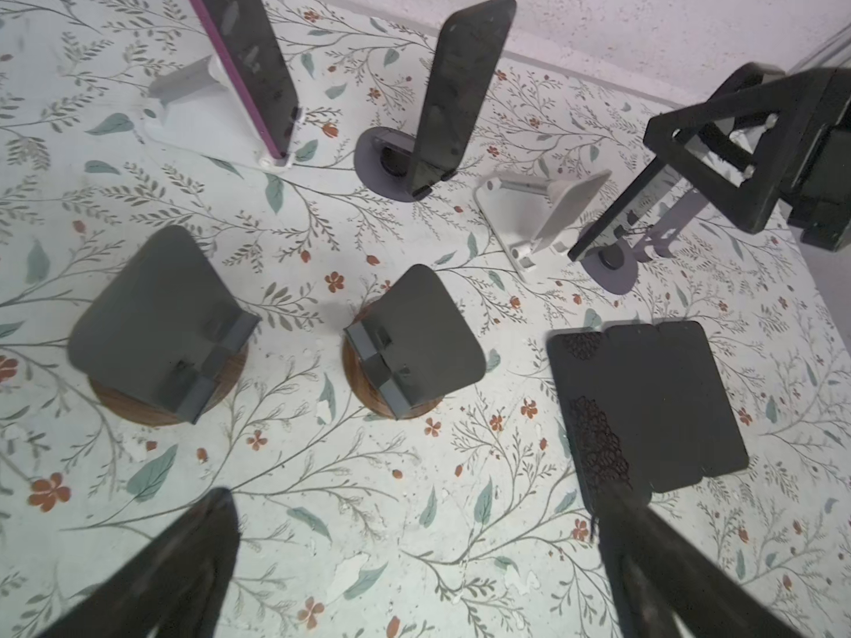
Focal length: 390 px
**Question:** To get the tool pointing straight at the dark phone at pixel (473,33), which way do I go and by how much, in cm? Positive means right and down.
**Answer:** [+3.6, -11.1]

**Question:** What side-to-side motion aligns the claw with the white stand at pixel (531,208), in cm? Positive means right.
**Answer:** +12.3

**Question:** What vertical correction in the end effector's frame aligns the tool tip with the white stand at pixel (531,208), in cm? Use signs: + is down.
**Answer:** +3.2

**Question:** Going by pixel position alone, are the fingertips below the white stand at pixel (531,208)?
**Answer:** yes

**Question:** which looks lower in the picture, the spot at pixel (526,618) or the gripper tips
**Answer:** the spot at pixel (526,618)

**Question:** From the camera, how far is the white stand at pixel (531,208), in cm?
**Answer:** 42.4

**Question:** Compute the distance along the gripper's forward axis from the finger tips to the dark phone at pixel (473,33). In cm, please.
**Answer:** 22.8

